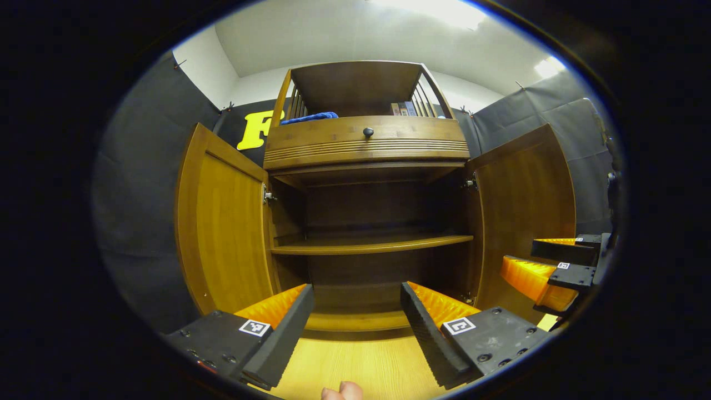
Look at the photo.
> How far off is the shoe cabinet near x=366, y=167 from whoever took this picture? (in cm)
44.1 cm
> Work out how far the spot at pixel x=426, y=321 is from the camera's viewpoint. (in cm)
7.6 cm
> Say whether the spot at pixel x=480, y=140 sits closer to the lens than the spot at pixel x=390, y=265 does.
no
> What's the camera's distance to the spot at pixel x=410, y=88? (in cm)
67.9 cm
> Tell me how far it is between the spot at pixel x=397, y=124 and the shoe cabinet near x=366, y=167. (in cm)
16.8 cm
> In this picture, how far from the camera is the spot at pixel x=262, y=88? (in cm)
100.3 cm
